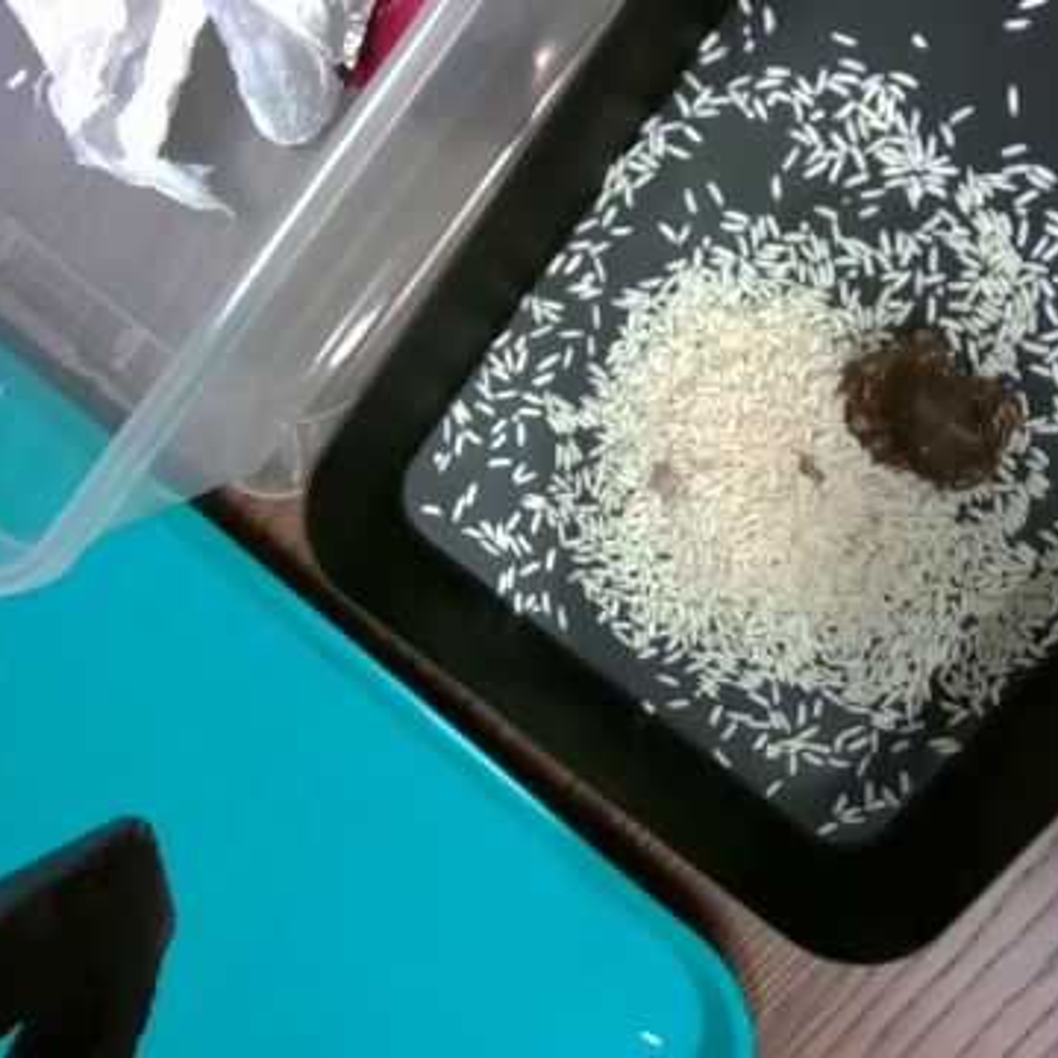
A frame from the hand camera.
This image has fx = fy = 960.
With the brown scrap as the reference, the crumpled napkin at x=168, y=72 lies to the left in the picture.
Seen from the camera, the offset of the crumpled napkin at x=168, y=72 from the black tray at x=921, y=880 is 7 inches to the left, 8 inches up and 1 inch back.
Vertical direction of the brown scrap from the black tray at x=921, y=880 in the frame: up
